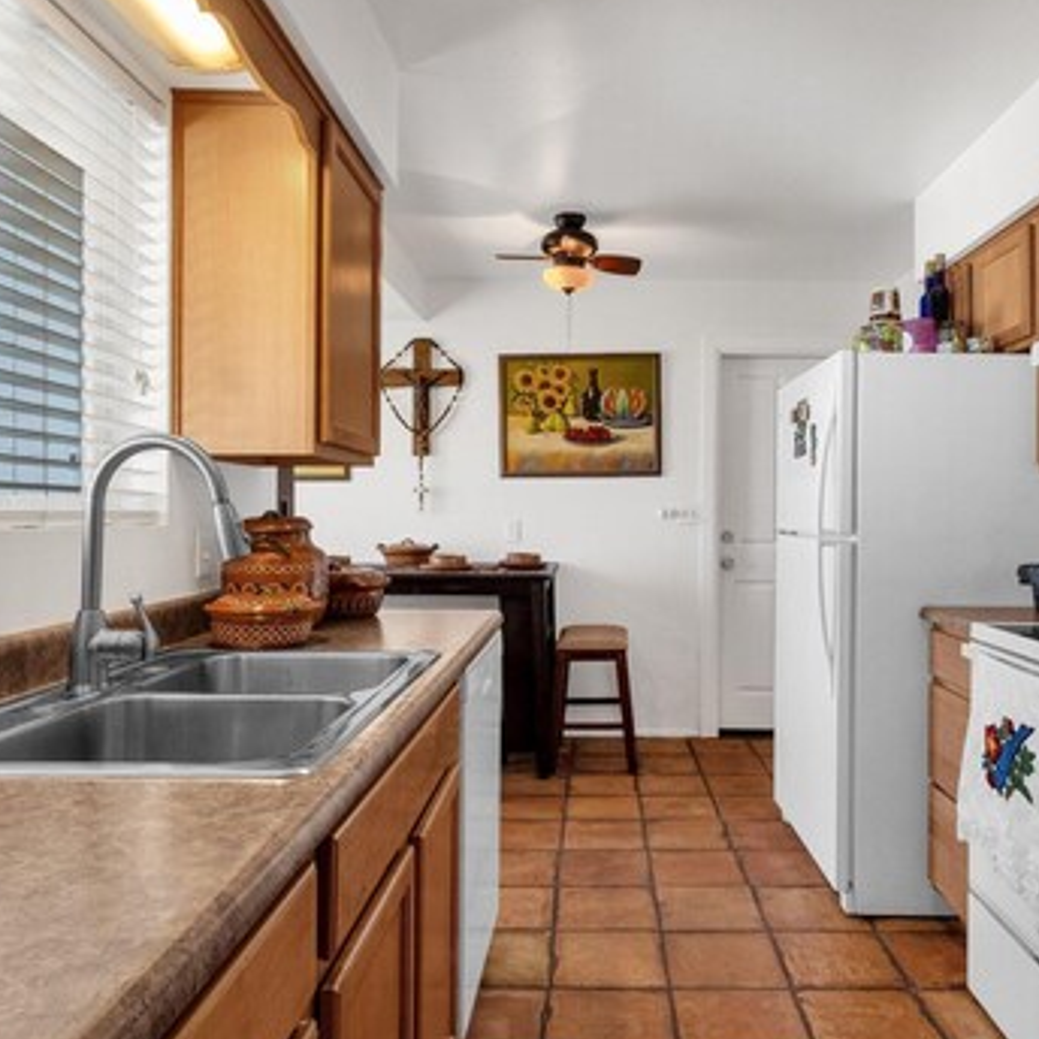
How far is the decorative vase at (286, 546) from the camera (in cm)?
197.1
